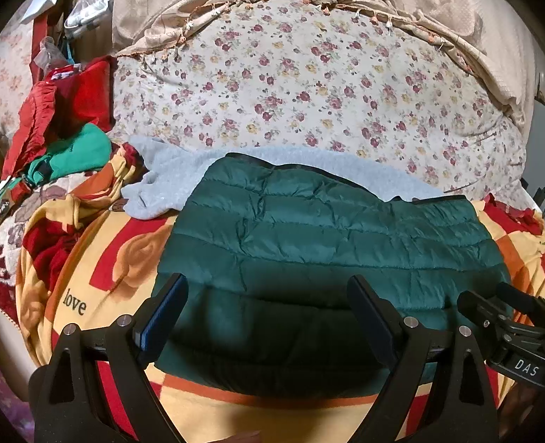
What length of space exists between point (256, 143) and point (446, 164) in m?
0.506

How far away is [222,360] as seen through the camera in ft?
0.401

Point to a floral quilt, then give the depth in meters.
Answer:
[305,86], 0.435 meters

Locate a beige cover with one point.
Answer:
(474, 30)

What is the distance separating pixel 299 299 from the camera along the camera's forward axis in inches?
5.65

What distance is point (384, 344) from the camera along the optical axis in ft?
0.218

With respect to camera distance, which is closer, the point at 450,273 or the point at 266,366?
the point at 266,366

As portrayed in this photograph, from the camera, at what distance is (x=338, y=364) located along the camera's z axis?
0.380ft

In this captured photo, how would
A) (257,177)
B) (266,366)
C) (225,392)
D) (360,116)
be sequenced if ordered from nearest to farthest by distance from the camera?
(266,366)
(225,392)
(257,177)
(360,116)

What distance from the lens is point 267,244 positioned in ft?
0.597

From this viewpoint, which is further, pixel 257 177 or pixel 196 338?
pixel 257 177

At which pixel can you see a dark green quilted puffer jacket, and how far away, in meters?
(326, 237), 0.184 meters

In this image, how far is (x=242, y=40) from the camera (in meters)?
0.413

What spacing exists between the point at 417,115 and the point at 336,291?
21.65 inches

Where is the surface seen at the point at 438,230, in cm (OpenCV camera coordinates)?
(21.4, 1.1, 22.0)

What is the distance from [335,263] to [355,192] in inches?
4.24

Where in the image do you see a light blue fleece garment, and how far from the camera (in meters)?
(172,181), 0.419 meters

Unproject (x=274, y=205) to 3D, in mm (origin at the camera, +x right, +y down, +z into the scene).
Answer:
(2, -16, 218)

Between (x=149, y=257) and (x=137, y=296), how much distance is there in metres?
0.065

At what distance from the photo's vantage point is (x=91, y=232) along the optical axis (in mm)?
288

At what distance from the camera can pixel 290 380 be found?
11.5 centimetres
